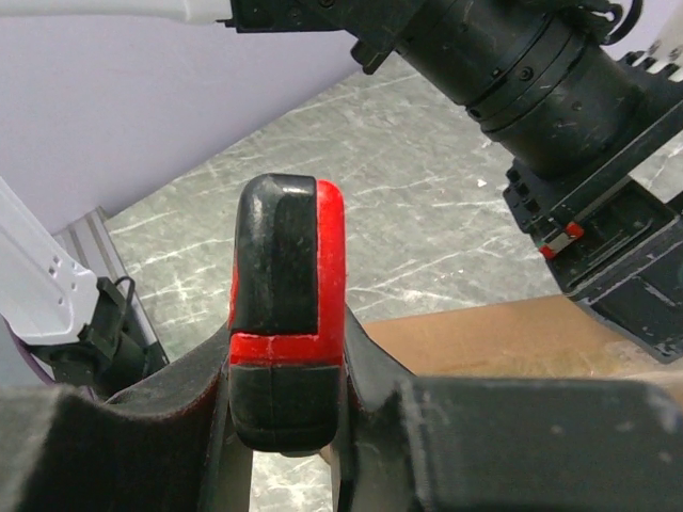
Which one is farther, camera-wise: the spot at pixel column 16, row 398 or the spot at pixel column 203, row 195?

spot at pixel column 203, row 195

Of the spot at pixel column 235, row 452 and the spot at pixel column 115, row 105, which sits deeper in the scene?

spot at pixel column 115, row 105

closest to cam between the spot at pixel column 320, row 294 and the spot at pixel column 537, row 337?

spot at pixel column 320, row 294

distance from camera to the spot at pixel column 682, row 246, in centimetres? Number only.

19.8

